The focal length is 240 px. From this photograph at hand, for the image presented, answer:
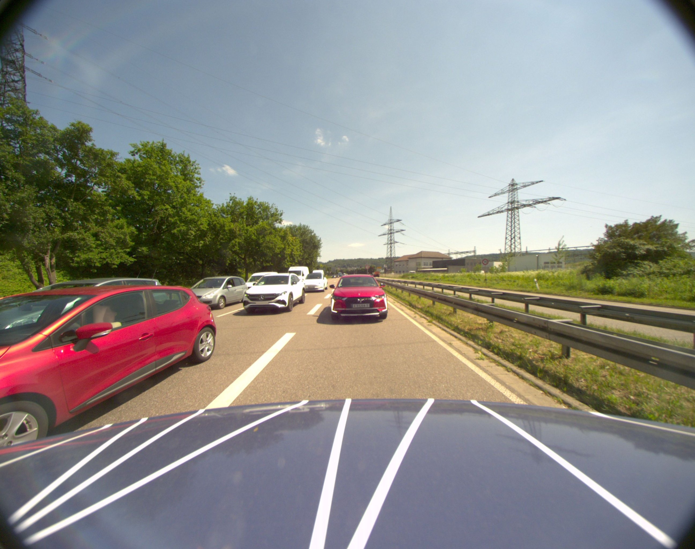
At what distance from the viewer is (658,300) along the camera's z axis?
43.3ft

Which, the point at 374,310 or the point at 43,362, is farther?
the point at 374,310

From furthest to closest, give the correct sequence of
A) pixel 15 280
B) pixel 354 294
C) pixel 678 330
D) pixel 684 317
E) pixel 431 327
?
1. pixel 15 280
2. pixel 684 317
3. pixel 354 294
4. pixel 431 327
5. pixel 678 330

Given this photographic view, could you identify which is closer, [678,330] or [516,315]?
[678,330]

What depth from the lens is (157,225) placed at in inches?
928

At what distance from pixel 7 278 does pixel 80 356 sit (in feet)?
73.3

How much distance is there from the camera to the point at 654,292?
13.6 meters

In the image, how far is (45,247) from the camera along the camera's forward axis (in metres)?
9.32

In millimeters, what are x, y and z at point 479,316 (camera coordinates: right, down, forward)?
(2945, 880, 5491)

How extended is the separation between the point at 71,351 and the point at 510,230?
70467 millimetres

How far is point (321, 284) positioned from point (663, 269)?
26997mm

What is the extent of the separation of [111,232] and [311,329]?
11826 millimetres

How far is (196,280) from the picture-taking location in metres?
31.0

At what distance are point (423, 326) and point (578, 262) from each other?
95.8 m

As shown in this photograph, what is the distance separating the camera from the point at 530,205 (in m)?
55.3

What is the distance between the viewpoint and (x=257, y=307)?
9171 mm

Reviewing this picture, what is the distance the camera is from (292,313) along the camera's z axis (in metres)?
10.5

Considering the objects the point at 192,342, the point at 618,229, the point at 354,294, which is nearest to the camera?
the point at 192,342

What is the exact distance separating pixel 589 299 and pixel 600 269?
34.7 feet

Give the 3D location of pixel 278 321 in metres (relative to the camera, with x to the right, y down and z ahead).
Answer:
(-2.49, 1.58, 8.64)

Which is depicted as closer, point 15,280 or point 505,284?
point 15,280

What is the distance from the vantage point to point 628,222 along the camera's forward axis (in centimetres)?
2526

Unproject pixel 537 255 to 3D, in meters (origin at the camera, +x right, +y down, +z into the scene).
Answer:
(28.87, -3.30, 37.30)
